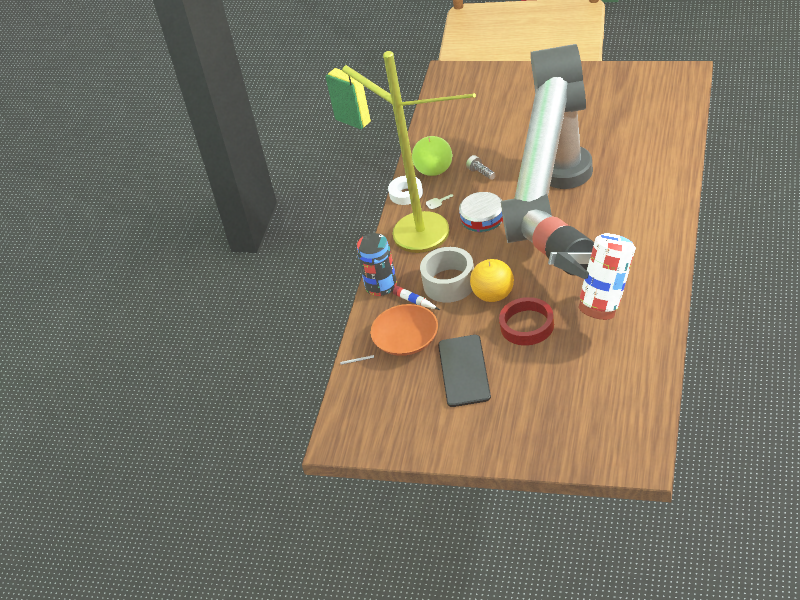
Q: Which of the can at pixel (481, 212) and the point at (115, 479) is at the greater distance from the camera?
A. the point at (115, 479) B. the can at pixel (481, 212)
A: A
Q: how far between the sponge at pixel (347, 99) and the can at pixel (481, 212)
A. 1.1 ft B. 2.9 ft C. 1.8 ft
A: A
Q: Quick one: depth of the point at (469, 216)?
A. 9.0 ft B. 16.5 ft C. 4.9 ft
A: A
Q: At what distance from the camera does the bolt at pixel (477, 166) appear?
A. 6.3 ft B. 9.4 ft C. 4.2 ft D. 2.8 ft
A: B
